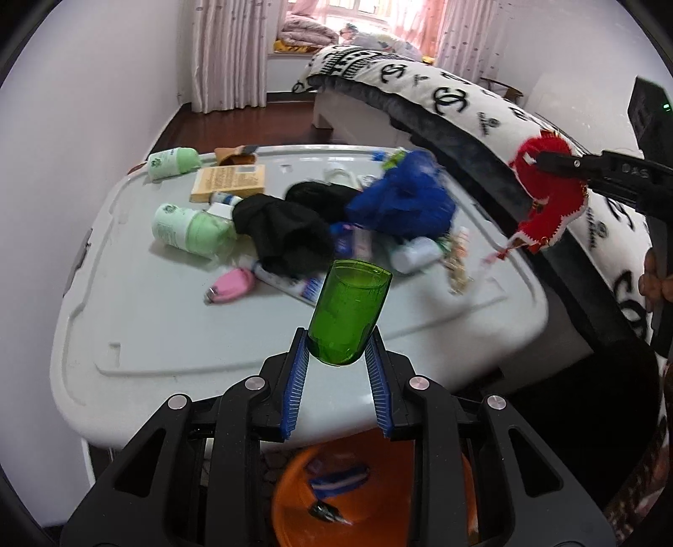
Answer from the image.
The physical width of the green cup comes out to 1.0 in.
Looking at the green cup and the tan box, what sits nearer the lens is the green cup.
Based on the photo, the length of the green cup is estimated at 1.8 in.
